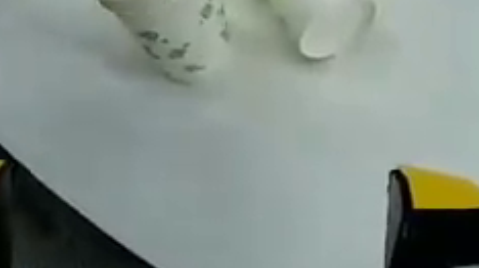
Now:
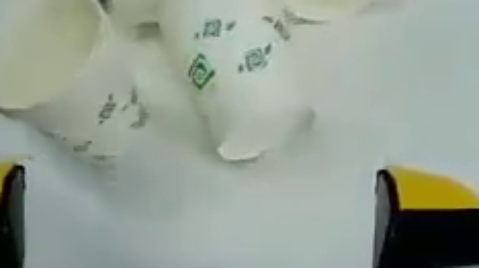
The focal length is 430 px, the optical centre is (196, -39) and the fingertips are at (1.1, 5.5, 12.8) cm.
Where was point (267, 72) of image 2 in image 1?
out of view
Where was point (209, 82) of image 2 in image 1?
out of view
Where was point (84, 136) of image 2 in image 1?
[184, 38]
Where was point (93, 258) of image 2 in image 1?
[190, 156]
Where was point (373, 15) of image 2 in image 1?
out of view
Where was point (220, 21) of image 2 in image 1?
out of view
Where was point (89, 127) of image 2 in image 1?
[189, 28]
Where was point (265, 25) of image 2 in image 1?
out of view
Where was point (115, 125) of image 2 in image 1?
[211, 28]
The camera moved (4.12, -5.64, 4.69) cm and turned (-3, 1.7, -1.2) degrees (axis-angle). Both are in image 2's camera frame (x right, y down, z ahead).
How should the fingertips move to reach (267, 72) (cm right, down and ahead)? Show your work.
Match in image 1: out of view, so can't triangulate
Depth by eye ≈ 19.3 cm
Right of the camera ≈ 3.3 cm
Down from the camera ≈ 5.1 cm
From the fingertips = (right, down, depth) − fingertips = (3.3, 5.1, 19.3) − (1.1, 5.5, 12.8) = (2.2, -0.4, 6.5) cm
Would the fingertips close on that exact spot? no
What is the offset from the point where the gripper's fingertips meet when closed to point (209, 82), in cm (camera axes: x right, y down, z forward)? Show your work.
Match in image 1: out of view, so can't triangulate
Depth by eye ≈ 20.2 cm
Right of the camera ≈ 0.6 cm
Down from the camera ≈ 5.9 cm
From the fingertips = (right, down, depth) − fingertips = (0.6, 5.9, 20.2) − (1.1, 5.5, 12.8) = (-0.5, 0.4, 7.4) cm
Would the fingertips close on that exact spot? no
